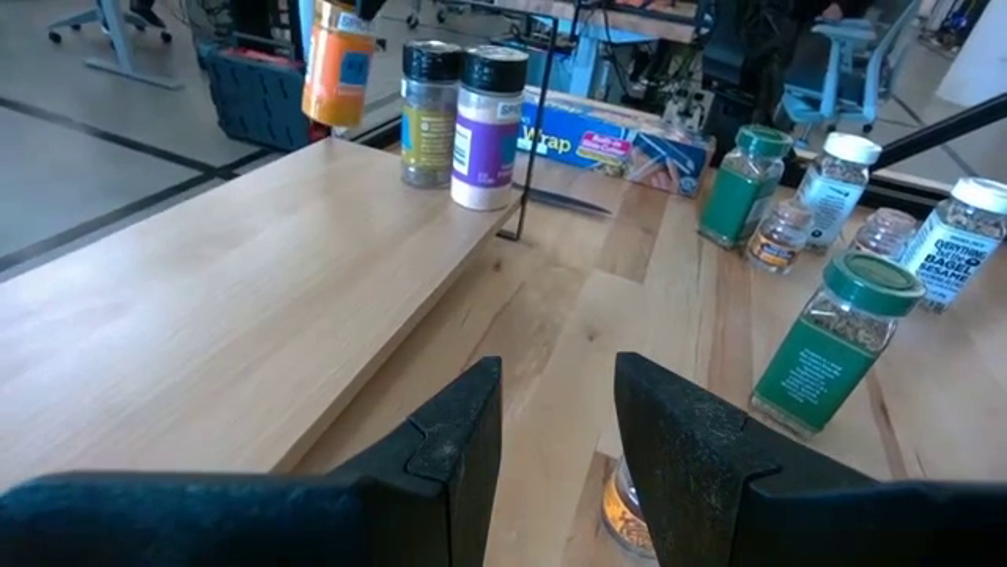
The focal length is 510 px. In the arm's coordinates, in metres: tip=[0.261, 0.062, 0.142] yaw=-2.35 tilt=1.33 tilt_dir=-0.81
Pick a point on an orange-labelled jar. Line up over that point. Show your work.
Orange-labelled jar: pixel (337, 63)
Spot straight below the gripper: below the picture
Error right in the picture: about -0.135 m
Error up in the picture: about 0.323 m
Picture right, in the arm's axes = (cos(yaw), sin(yaw)) = (cos(-2.35), sin(-2.35)) = (-0.703, -0.711)
Picture up, in the arm's axes = (-sin(yaw), cos(yaw)) = (0.711, -0.703)
Move = error right * picture right + error up * picture up = -0.135 * (-0.703, -0.711) + 0.323 * (0.711, -0.703) = (0.325, -0.131) m
New position = tip + move = (0.261, 0.062) + (0.325, -0.131) = (0.586, -0.069) m
Length of the move = sqrt(0.325^2 + (-0.131)^2) = 0.350 m
Lined up before the move (within 0.02 m)? 0.350 >= 0.02, so no
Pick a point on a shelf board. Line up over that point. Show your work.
Shelf board: pixel (236, 284)
Spot straight below the gripper: below the picture
Error right in the picture: about -0.152 m
Error up in the picture: about 0.159 m
Picture right, in the arm's axes = (cos(yaw), sin(yaw)) = (cos(-2.35), sin(-2.35)) = (-0.703, -0.711)
Picture up, in the arm's axes = (-sin(yaw), cos(yaw)) = (0.711, -0.703)
Move = error right * picture right + error up * picture up = -0.152 * (-0.703, -0.711) + 0.159 * (0.711, -0.703) = (0.220, -0.004) m
New position = tip + move = (0.261, 0.062) + (0.220, -0.004) = (0.481, 0.058) m
Length of the move = sqrt(0.220^2 + (-0.004)^2) = 0.220 m
Lined up before the move (within 0.02 m)? 0.220 >= 0.02, so no
